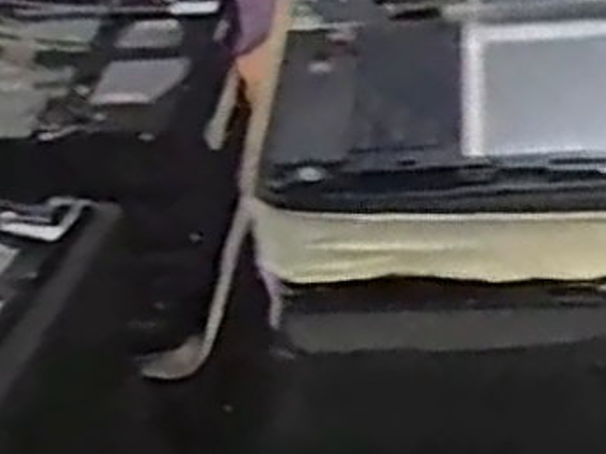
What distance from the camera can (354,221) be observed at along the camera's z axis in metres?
0.282

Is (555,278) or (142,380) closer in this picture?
(555,278)

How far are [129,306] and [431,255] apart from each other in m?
0.351

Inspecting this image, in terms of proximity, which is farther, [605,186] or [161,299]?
[161,299]

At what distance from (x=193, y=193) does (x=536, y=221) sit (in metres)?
0.349

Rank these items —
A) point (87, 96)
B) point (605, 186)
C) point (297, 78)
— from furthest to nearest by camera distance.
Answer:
point (87, 96) > point (297, 78) > point (605, 186)

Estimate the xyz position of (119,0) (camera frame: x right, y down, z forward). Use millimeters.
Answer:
(-97, -120, 691)

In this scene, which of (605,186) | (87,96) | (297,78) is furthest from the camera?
(87,96)

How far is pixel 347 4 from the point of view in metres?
0.325

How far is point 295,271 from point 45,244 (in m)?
0.239

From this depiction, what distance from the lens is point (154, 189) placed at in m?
0.600

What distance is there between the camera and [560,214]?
0.895 ft

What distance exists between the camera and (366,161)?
0.912 ft

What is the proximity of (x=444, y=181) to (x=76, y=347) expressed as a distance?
367 millimetres

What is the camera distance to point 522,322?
0.288 m

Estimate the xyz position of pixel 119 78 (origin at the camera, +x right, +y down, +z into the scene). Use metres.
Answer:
(-0.089, -0.072, 0.636)

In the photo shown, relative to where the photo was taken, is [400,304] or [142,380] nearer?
[400,304]

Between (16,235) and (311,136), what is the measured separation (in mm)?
258

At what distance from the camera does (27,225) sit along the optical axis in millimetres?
519

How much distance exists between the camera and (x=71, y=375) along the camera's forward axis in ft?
2.036

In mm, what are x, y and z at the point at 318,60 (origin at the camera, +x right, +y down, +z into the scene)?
(4, -40, 309)

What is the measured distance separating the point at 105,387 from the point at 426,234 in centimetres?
38.0

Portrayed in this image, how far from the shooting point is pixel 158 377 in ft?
2.096
